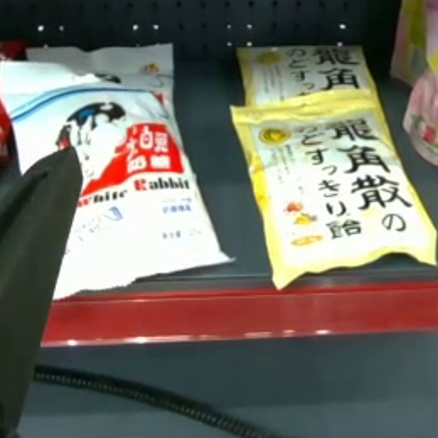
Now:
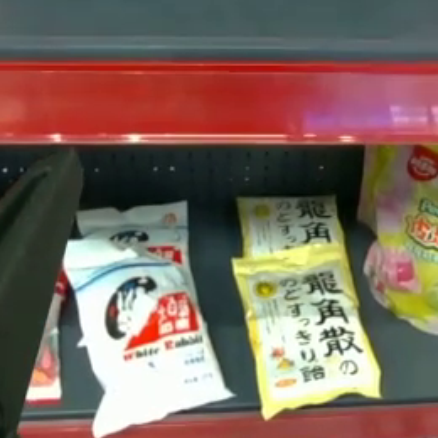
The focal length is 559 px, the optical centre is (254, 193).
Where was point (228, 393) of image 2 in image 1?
[223, 256]
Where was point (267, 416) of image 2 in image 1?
[279, 285]
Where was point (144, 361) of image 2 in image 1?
[104, 206]
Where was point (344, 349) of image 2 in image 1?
[386, 201]
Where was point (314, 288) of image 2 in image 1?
[341, 134]
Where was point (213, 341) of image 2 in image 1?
[203, 194]
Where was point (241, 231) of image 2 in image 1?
[243, 82]
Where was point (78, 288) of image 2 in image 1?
[16, 117]
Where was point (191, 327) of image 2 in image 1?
[172, 168]
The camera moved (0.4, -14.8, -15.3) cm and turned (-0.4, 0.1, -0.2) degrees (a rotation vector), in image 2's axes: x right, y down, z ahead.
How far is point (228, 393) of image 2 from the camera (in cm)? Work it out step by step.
Same point in image 1: (223, 256)
Lens distortion: small
Without the rotation = (223, 256) rotated by (0.4, -0.1, 0.2) degrees = (222, 252)
Disparity in y = 252 - 393 = -141 px
Pixels from centre = 252 - 193 = 59 px
Depth = (focal length * move down - pixels from centre * move ahead) / disparity = (559 * (-14.8) - 59 * (-15.3)) / (-141) = (-8273.2 - (-902.7)) / (-141) = -7370.5 / (-141) = 52.3 cm
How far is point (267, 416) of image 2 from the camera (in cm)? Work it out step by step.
Same point in image 1: (279, 285)
Lens distortion: small
Without the rotation = (279, 285) rotated by (0.4, -0.1, 0.2) degrees = (278, 281)
Disparity in y = 281 - 416 = -135 px
Pixels from centre = 281 - 193 = 88 px
Depth = (focal length * move down - pixels from centre * move ahead) / disparity = (559 * (-14.8) - 88 * (-15.3)) / (-135) = (-8273.2 - (-1346.4)) / (-135) = -6926.8 / (-135) = 51.3 cm
